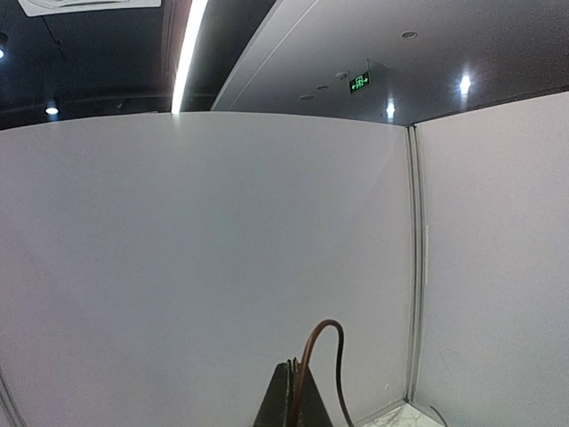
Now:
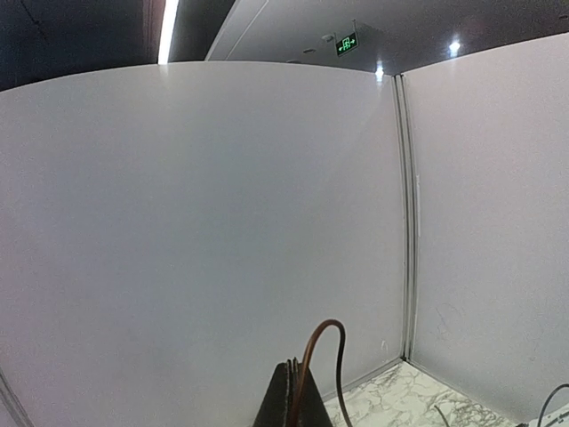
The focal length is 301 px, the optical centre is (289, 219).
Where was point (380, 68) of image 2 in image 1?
[390, 105]
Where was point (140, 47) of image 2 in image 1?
[157, 75]
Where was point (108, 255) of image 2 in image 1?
[125, 296]
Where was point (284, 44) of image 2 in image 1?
[299, 80]
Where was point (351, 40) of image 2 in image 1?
[364, 79]
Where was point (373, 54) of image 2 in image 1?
[385, 93]
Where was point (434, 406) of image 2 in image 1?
out of view
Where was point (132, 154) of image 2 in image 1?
[154, 200]
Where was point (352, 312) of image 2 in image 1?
[358, 356]
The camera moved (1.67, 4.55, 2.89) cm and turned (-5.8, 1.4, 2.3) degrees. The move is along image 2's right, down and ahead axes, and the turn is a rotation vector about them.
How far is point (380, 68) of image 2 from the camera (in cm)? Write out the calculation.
Match in image 1: (390, 105)
Lens distortion: too large to triangulate
Depth ≈ 250.4 cm
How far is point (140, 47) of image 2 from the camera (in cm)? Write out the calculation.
Match in image 1: (157, 75)
Lens distortion: too large to triangulate
Depth ≈ 306.3 cm
